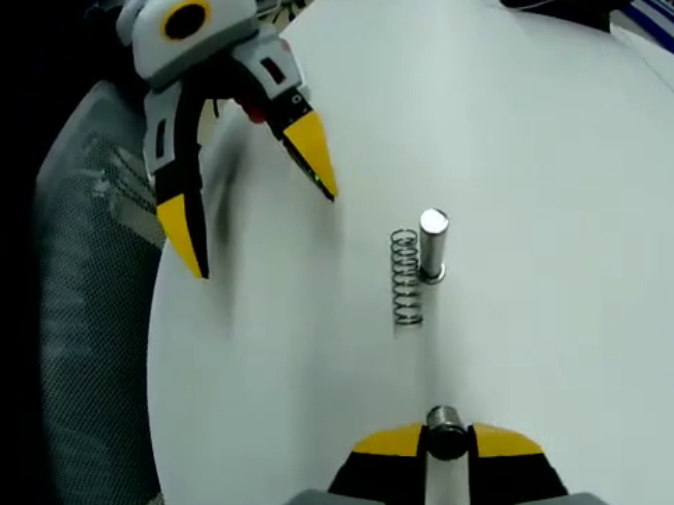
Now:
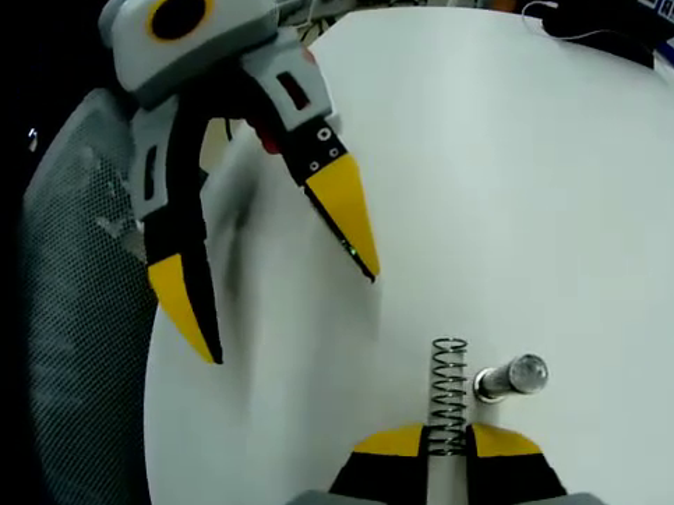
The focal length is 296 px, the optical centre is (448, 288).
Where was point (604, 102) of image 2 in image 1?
[552, 63]
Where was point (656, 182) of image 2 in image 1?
[595, 127]
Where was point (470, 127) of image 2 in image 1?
[421, 89]
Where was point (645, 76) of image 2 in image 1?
[601, 40]
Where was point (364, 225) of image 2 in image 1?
[326, 156]
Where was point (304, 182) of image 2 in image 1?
[283, 133]
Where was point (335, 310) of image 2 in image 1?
[306, 232]
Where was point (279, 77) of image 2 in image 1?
[262, 62]
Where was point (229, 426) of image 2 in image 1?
[218, 339]
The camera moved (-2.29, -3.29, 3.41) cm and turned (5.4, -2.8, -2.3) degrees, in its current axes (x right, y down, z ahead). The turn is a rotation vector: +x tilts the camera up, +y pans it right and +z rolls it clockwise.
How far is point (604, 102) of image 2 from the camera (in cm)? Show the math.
Same point in image 1: (552, 63)
Lens distortion: too large to triangulate
Depth by eye ≈ 23.7 cm
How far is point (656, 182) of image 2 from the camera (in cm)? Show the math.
Same point in image 1: (595, 127)
Lens distortion: too large to triangulate
Depth by eye ≈ 19.3 cm
